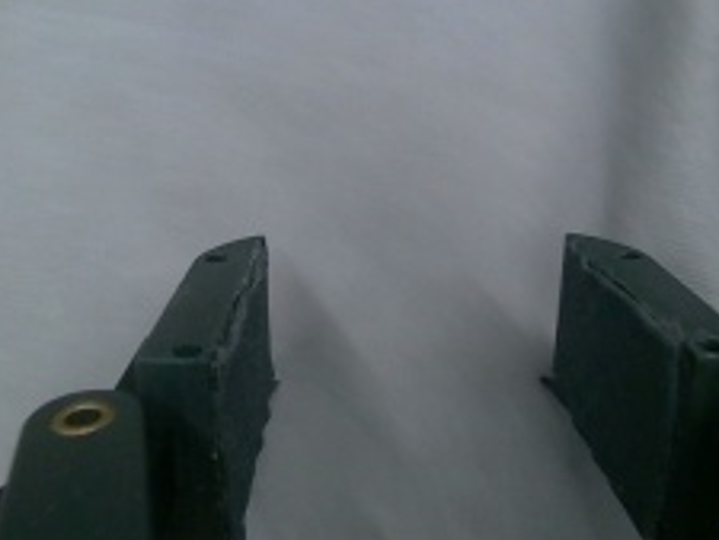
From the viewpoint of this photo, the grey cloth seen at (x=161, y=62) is 0.173 m away.
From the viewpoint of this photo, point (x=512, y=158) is 0.156 m away.
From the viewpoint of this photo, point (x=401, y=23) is 0.173 m away.
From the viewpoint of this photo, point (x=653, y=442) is 0.077 m away.
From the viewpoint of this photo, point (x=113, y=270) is 0.149 m away.
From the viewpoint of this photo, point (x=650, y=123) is 0.154 m away.
